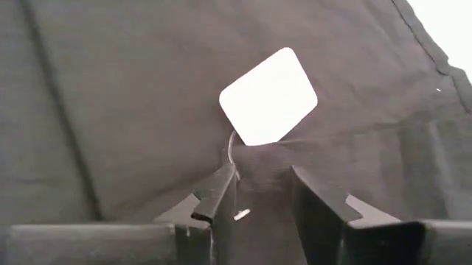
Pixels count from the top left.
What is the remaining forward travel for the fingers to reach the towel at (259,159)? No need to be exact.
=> Approximately 0.02 m
